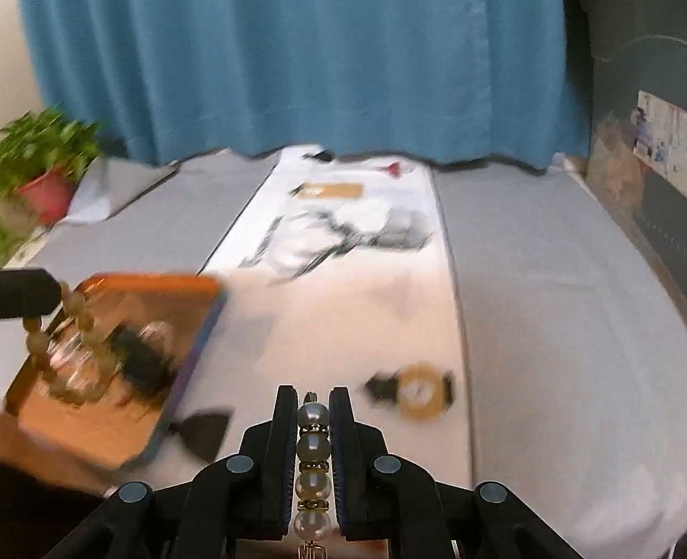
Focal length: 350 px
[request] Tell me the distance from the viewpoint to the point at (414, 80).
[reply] Its depth is about 54.0 cm.
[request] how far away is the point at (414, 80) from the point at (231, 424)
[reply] My estimate is 59.2 cm.
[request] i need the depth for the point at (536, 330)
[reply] 32.0 cm, roughly.
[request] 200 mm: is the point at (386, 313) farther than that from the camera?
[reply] yes
